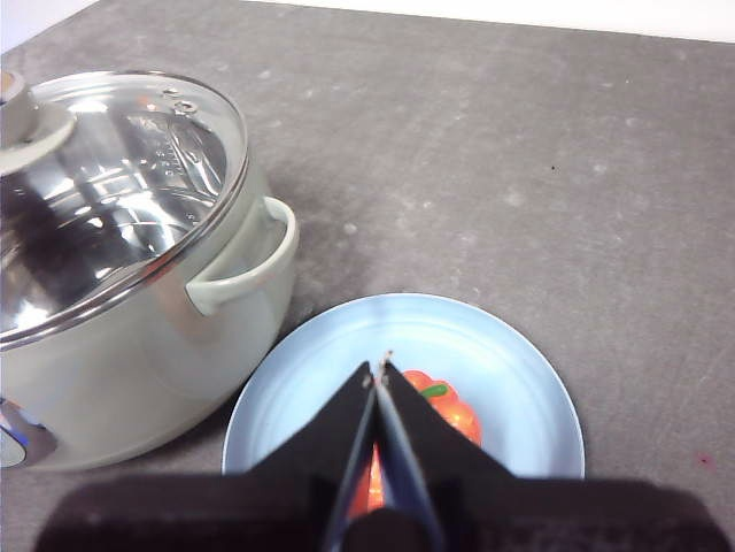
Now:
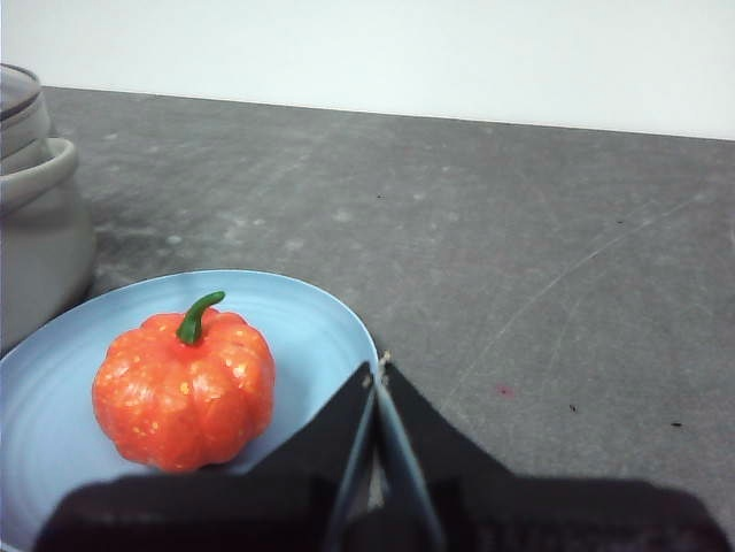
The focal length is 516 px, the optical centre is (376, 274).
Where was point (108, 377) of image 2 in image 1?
hidden
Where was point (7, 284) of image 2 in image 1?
[243, 336]
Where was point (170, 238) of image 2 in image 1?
[346, 227]
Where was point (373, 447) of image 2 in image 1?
on the gripper
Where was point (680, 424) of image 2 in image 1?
out of view
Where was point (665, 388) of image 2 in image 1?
out of view
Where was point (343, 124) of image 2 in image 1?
[504, 47]
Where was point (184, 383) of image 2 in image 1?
hidden
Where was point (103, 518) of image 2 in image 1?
on the gripper
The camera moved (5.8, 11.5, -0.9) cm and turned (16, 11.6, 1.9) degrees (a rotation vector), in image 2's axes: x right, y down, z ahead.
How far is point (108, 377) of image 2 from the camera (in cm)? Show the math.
Match in image 1: hidden, so can't triangulate
Depth by eye ≈ 22.6 cm
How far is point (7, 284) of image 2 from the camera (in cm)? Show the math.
Match in image 1: (243, 336)
Lens distortion: small
Corrected for the turn = (243, 336) rotated by (-16, -11.6, -1.9) degrees = (111, 511)
Parallax in y = 511 - 284 = 227 px
Pixels from centre = 511 - 274 = 237 px
Depth = (focal length * move down - pixels from centre * move ahead) / parallax = (516 * 11.5 - 237 * (-0.9)) / 227 = (5934 - (-213.3)) / 227 = 6147.3 / 227 = 27.1 cm
